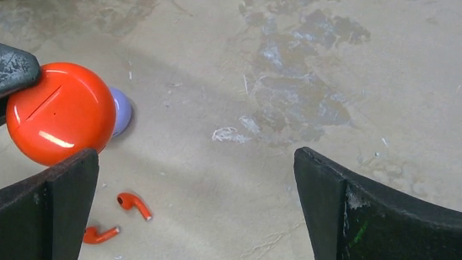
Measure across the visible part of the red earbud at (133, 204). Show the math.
True size ≈ 3.1 cm
Edge pixels: (117, 196), (151, 213)
Size in the image = sqrt((151 - 117)^2 + (213 - 196)^2) = 38 px
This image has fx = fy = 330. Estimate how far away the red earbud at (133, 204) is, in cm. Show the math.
Distance from the camera = focal length * true size / size in the image = 330 * 3.1 / 38 = 26.9 cm
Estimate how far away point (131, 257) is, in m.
0.27
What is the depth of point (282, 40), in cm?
31.5
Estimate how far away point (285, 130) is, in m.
0.28
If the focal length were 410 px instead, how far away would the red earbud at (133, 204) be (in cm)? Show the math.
Distance from the camera = focal length * true size / size in the image = 410 * 3.1 / 38 = 33.4 cm
